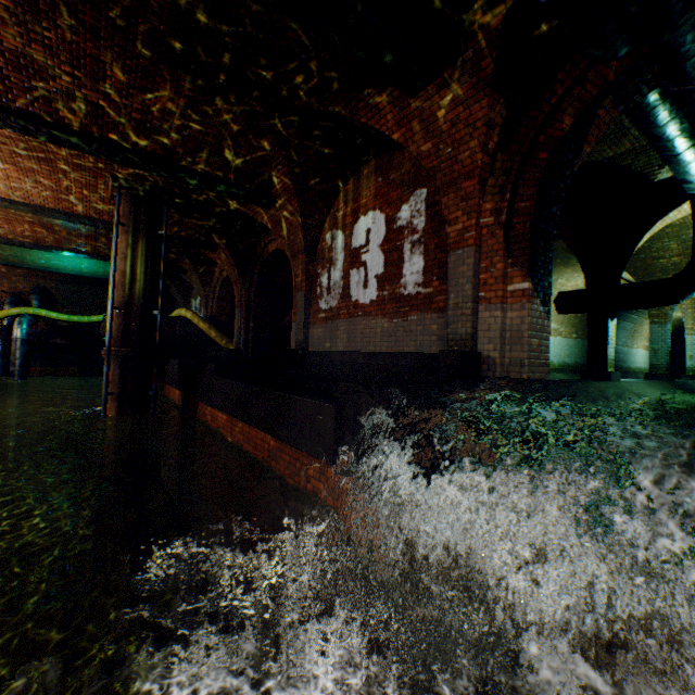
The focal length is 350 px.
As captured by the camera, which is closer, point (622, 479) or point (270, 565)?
point (622, 479)

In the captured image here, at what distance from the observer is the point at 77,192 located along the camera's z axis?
938cm

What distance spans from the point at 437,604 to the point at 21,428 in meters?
21.8

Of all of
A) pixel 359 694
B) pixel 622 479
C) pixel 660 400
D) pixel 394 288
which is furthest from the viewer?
pixel 660 400

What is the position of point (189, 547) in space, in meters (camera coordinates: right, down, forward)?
(-3.85, 4.89, 8.48)

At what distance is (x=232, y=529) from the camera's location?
6.61 m

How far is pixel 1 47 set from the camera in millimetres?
4879

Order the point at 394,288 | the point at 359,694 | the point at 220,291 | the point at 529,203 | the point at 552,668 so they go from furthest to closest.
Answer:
the point at 220,291, the point at 394,288, the point at 529,203, the point at 359,694, the point at 552,668

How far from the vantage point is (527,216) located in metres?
4.65

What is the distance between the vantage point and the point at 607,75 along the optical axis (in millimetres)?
3984

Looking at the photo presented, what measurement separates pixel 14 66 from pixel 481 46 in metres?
6.63

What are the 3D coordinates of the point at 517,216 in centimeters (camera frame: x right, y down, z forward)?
(232, -179, 475)

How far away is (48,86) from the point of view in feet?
18.0

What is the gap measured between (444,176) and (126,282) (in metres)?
8.07

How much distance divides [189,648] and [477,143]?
9.39 m

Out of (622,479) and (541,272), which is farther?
(541,272)

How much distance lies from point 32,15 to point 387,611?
8138mm

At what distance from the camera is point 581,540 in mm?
2113

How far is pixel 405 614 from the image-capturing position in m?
3.02

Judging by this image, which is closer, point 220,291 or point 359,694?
point 359,694

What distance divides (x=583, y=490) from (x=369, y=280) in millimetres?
5417

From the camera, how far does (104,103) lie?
5.83 metres

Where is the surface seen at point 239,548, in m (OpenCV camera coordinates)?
(-1.95, 3.64, 6.28)
